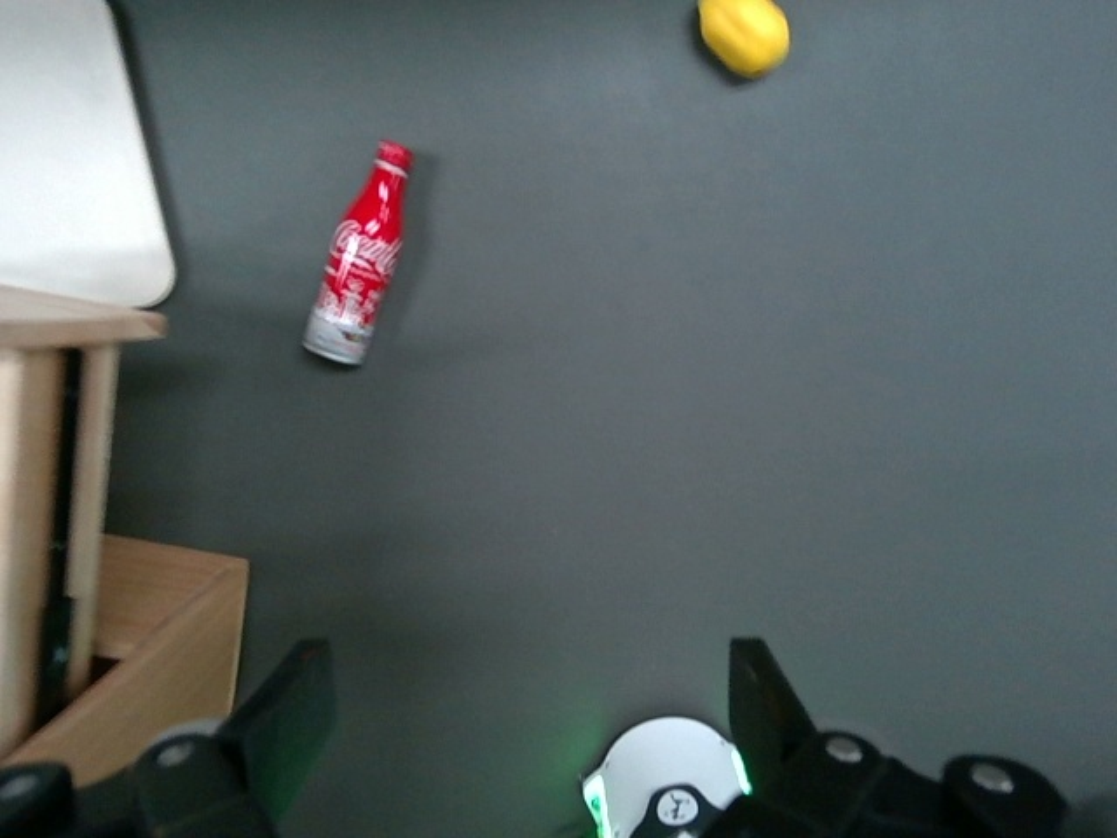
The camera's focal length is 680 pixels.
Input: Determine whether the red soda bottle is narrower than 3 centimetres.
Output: nope
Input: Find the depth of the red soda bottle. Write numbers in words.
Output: fifty-eight centimetres
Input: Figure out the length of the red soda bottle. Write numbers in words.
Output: nineteen centimetres
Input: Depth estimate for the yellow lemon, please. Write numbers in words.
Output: fifty-six centimetres
